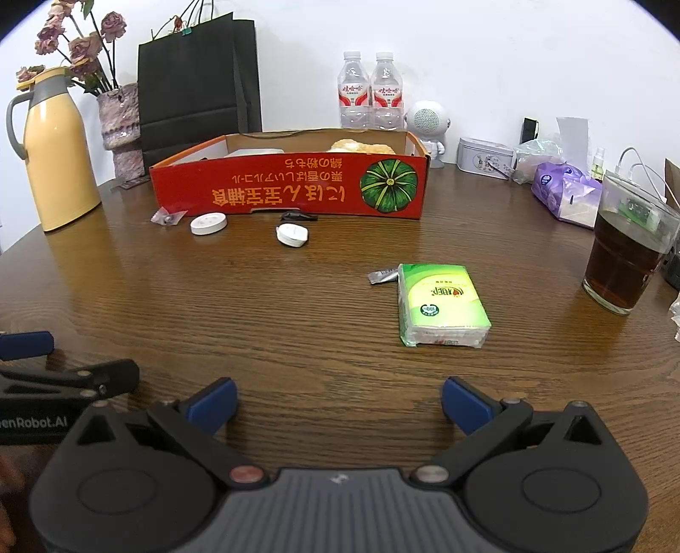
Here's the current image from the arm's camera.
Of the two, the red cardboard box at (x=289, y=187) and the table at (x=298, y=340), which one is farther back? red cardboard box
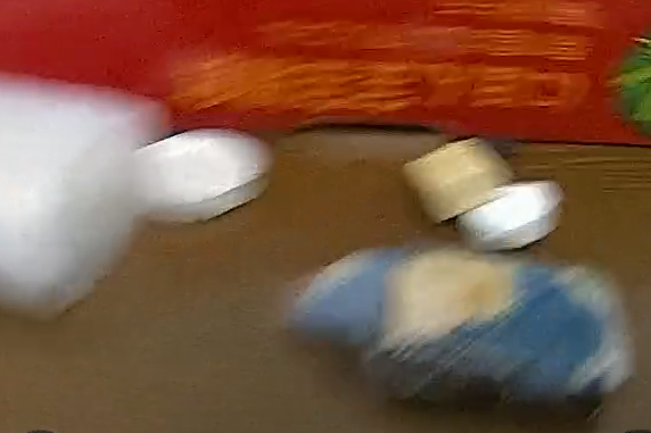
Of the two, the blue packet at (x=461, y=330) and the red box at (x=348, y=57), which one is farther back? red box
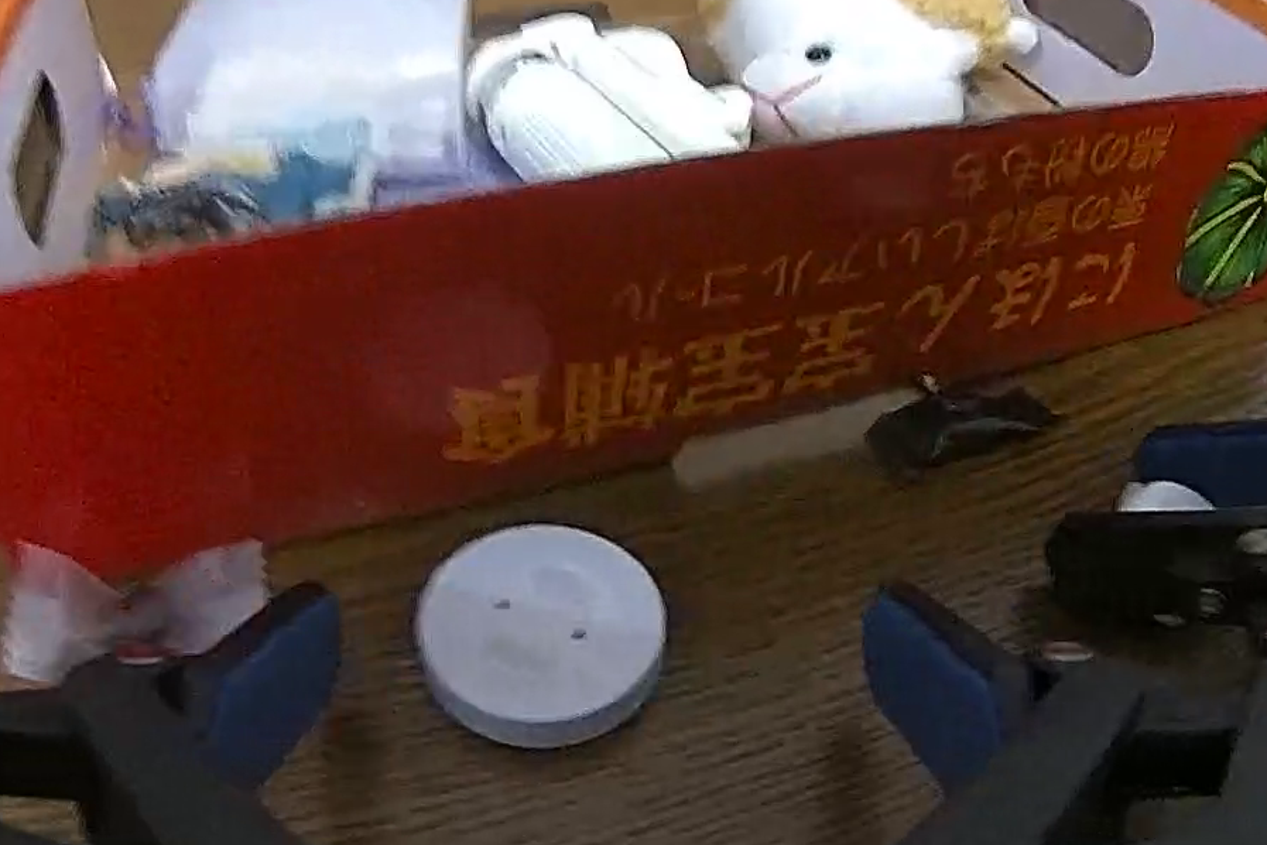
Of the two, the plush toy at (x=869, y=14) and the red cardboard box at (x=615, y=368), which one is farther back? plush toy
